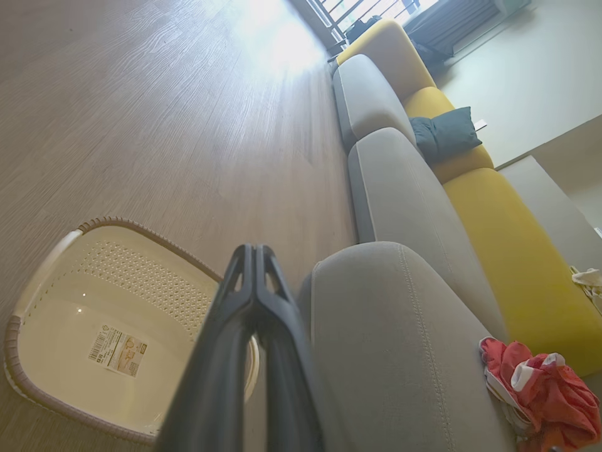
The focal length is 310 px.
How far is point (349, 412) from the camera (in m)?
0.494
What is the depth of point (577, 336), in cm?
102.8
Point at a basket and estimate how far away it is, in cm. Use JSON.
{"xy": [106, 321], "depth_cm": 46.6}
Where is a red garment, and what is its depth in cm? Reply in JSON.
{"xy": [552, 402], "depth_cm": 47.2}
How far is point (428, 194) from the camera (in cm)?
126.0
